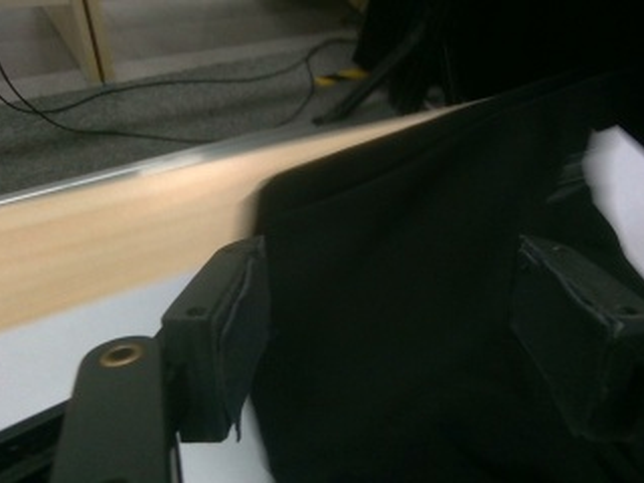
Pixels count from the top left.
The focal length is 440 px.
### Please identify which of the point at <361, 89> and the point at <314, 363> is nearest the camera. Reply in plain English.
The nearer one is the point at <314, 363>.

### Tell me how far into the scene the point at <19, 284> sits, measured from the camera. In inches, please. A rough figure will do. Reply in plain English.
Roughly 10 in.

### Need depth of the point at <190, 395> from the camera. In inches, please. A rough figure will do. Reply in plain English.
3 in from the camera.

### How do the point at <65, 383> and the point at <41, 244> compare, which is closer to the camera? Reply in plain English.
The point at <65, 383>.

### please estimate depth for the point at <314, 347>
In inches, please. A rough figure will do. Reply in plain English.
It's 9 in away.

